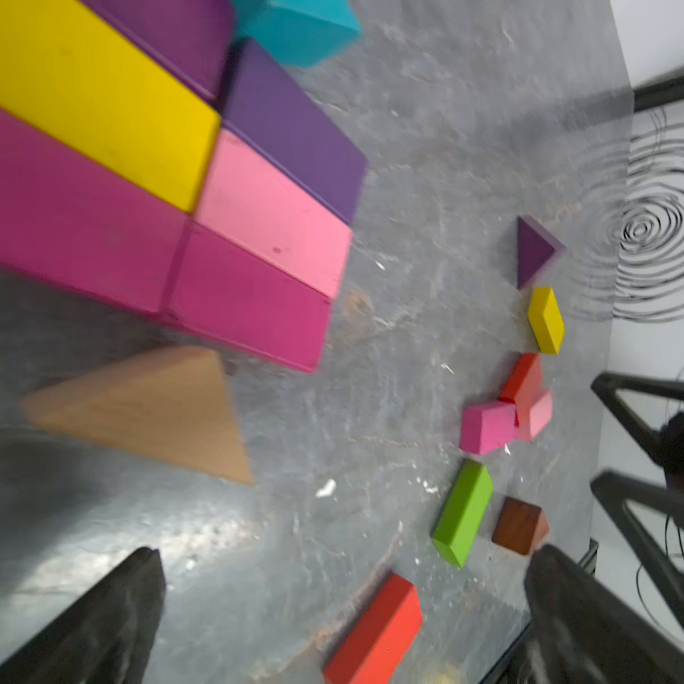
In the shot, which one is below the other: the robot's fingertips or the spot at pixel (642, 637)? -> The spot at pixel (642, 637).
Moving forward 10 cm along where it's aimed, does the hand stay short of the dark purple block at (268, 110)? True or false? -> False.
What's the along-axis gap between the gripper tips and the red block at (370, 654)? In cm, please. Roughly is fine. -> 4 cm.
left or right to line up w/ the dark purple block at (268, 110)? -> Left.
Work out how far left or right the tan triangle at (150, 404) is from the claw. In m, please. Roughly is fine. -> Left by 0.05 m.
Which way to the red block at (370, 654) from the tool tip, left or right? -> Right.
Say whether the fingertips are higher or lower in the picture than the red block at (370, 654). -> Higher.
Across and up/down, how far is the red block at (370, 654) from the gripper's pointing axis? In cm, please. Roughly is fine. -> Right by 1 cm, then down by 12 cm.
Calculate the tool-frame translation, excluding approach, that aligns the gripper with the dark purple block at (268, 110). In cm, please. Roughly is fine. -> Left by 2 cm, then up by 10 cm.
